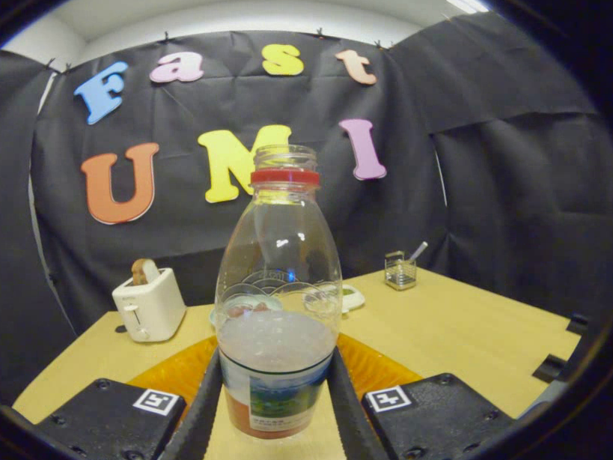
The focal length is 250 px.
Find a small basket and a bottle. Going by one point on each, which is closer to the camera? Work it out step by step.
Small basket: pixel (400, 267), depth ≈ 65.0 cm
Bottle: pixel (276, 315), depth ≈ 9.4 cm
Depths: 9.4 < 65.0
Closer to the camera: bottle
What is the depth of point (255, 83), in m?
0.82
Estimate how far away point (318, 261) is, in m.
0.10
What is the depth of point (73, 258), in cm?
70.3
